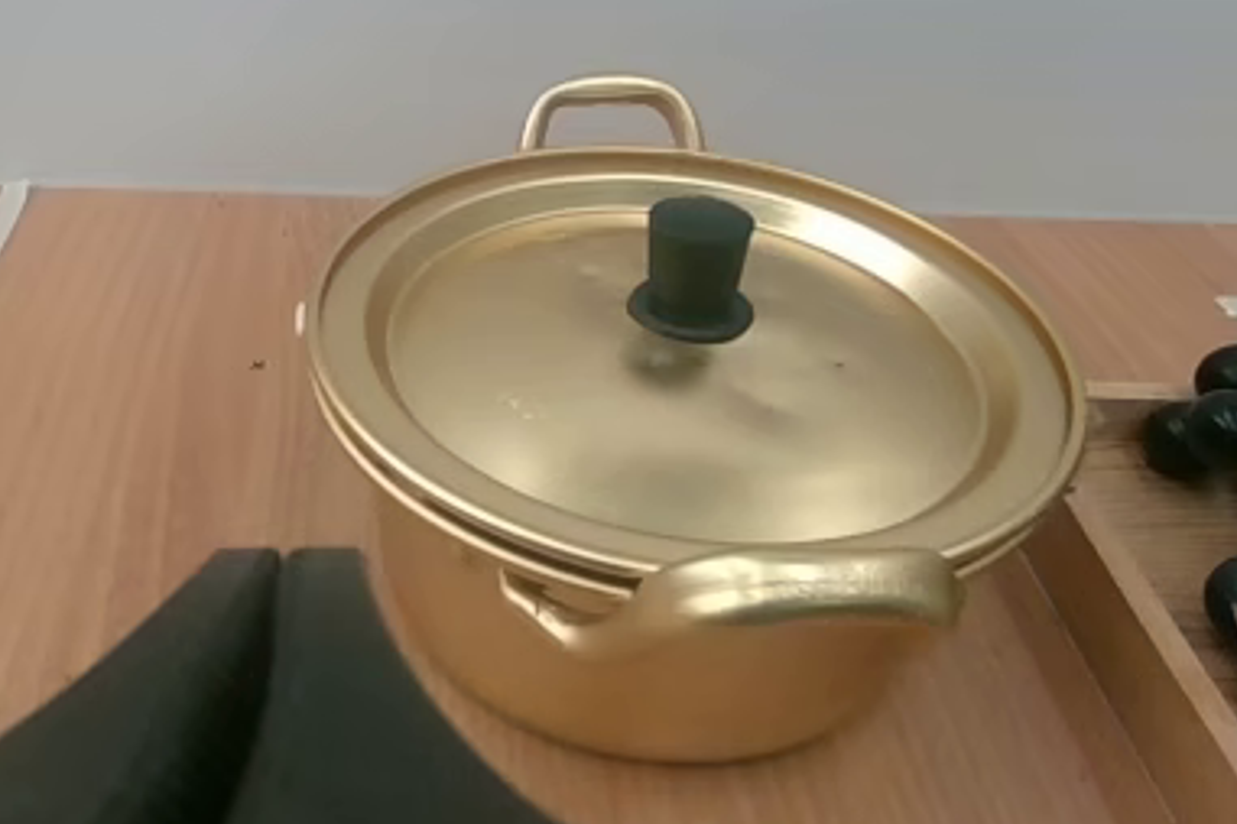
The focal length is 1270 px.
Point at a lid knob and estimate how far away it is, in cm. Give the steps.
Location: (693, 264)
Endpoints: (688, 341), (694, 195)
Apparent size = √((694 - 688)² + (341 - 195)²) = 146 px
True size ≈ 3.2 cm
Distance = focal length × true size / apparent size = 1270 × 3.2 / 146 = 27.8 cm
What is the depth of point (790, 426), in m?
0.259
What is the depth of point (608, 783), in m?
0.271
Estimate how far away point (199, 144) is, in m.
0.491
